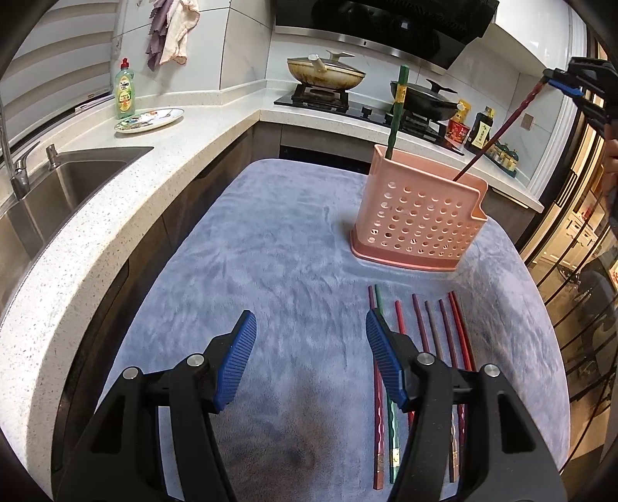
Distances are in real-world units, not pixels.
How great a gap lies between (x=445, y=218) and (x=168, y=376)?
31.4 centimetres

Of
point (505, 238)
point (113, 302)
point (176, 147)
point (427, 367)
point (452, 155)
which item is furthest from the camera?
point (452, 155)

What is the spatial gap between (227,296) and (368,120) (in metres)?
0.762

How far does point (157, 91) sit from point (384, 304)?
37.17 inches

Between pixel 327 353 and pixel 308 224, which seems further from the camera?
pixel 308 224

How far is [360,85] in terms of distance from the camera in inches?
40.05

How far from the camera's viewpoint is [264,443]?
5.94 inches

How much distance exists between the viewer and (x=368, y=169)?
0.769 meters

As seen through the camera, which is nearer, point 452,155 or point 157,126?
point 157,126

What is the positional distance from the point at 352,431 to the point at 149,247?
13.50 inches

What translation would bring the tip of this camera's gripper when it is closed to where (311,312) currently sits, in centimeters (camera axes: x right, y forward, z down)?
(0.2, 12.6, 3.3)

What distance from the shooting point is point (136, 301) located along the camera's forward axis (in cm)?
26.3

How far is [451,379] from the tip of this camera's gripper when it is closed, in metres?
0.085

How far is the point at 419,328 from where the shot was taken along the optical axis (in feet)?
0.842

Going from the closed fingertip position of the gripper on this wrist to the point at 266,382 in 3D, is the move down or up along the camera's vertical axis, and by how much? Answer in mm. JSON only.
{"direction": "down", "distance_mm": 88}

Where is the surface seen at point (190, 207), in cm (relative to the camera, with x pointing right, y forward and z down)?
(-22.6, 40.3, -8.1)

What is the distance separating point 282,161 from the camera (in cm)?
52.8

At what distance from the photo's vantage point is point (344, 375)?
0.209 metres

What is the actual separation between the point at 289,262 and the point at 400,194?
162mm

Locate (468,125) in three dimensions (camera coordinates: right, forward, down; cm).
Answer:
(95.7, 105.0, -75.2)

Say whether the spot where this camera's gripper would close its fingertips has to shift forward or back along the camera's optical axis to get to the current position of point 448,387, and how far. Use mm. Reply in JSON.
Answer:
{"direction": "back", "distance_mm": 74}

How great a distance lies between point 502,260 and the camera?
387mm

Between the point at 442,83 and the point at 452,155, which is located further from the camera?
the point at 442,83

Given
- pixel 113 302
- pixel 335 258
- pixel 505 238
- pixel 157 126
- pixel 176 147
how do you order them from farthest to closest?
pixel 505 238
pixel 157 126
pixel 176 147
pixel 335 258
pixel 113 302

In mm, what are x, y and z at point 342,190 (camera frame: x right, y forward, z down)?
(65, 458, -119)

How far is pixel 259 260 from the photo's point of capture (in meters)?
0.299

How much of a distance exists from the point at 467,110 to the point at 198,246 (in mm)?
1473
